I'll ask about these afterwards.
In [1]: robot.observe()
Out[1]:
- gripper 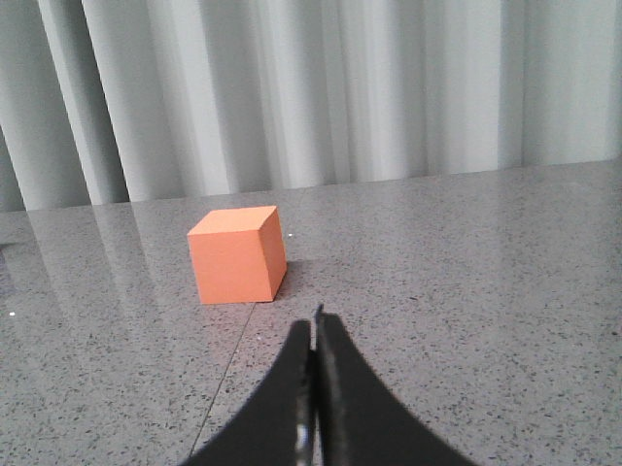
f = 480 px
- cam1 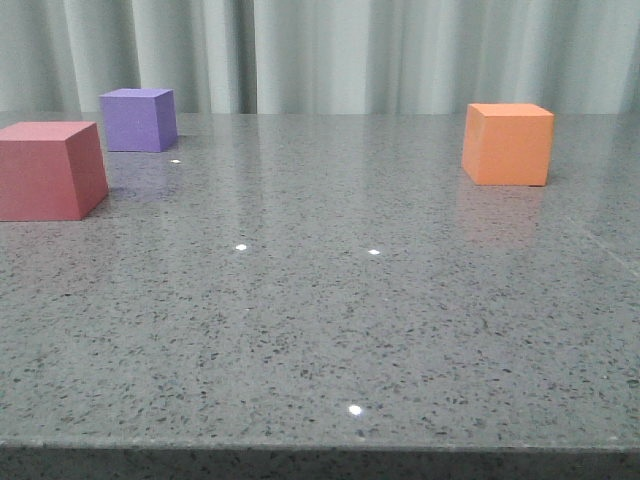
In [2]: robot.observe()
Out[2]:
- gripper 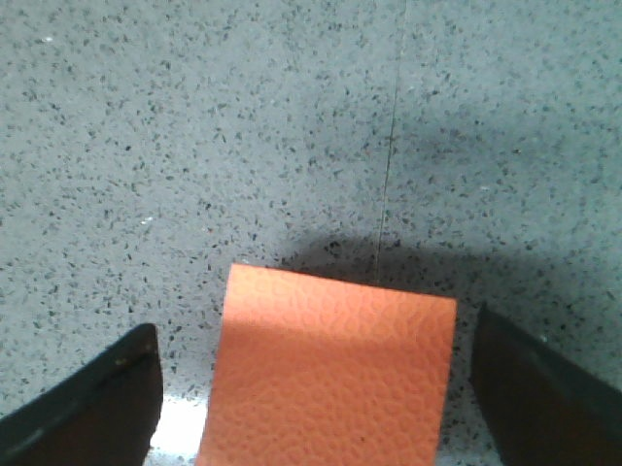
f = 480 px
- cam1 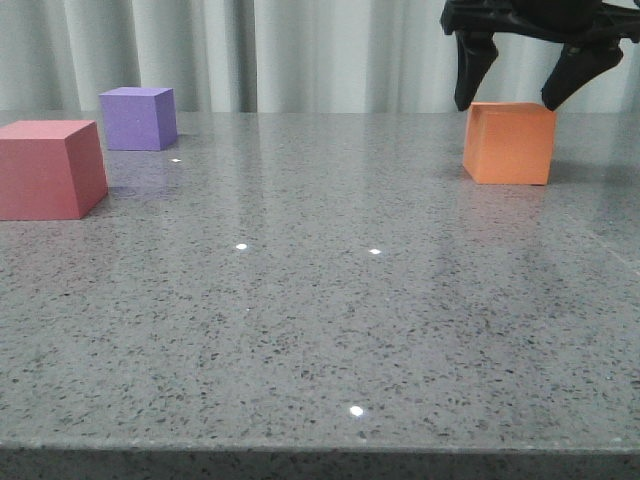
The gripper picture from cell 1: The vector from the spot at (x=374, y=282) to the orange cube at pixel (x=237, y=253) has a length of 0.114 m.
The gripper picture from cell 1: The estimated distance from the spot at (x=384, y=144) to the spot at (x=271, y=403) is 0.631 m.
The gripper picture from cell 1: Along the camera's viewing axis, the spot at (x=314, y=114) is 0.680 m out.
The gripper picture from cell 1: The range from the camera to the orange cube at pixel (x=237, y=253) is 0.374 m.
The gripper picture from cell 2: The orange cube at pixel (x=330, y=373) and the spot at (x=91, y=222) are 0.126 m apart.
